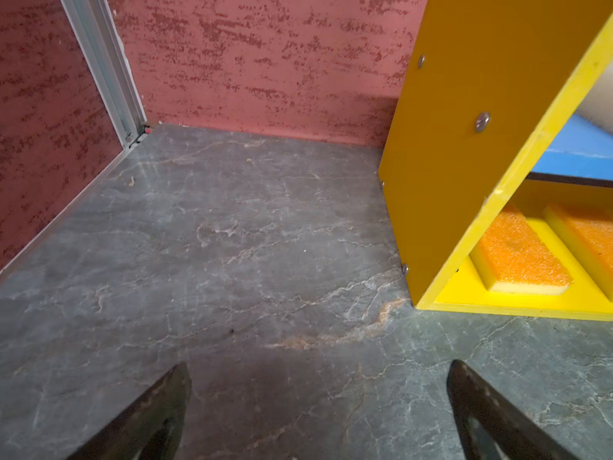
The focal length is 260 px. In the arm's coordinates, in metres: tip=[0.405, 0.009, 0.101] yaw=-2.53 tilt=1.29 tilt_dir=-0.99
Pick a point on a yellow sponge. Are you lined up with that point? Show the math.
Yellow sponge: at (600, 229)
Spot straight below the gripper: (300, 438)
Offset right in the image ≈ 0.311 m
Offset up in the image ≈ 0.163 m
Image right, in the arm's axes = (cos(yaw), sin(yaw)) = (cos(-2.53), sin(-2.53)) = (-0.819, -0.574)
Image up, in the arm's axes = (-sin(yaw), cos(yaw)) = (0.574, -0.819)
Move = offset right × image right + offset up × image up = 0.311 × (-0.819, -0.574) + 0.163 × (0.574, -0.819) = (-0.161, -0.312) m
New position = tip + move = (0.405, 0.009) + (-0.161, -0.312) = (0.244, -0.303) m
Length of the move = √((-0.161)² + (-0.312)²) = 0.351 m
Lined up (within 0.02 m)? 0.351 ≥ 0.02, so no
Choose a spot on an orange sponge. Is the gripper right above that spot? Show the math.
Orange sponge: at (516, 264)
Spot straight below the gripper: (300, 438)
Offset right in the image ≈ 0.183 m
Offset up in the image ≈ 0.110 m
Image right, in the arm's axes = (cos(yaw), sin(yaw)) = (cos(-2.53), sin(-2.53)) = (-0.819, -0.574)
Image up, in the arm's axes = (-sin(yaw), cos(yaw)) = (0.574, -0.819)
Move = offset right × image right + offset up × image up = 0.183 × (-0.819, -0.574) + 0.110 × (0.574, -0.819) = (-0.087, -0.195) m
New position = tip + move = (0.405, 0.009) + (-0.087, -0.195) = (0.318, -0.186) m
Length of the move = √((-0.087)² + (-0.195)²) = 0.214 m
Lined up (within 0.02 m)? 0.214 ≥ 0.02, so no
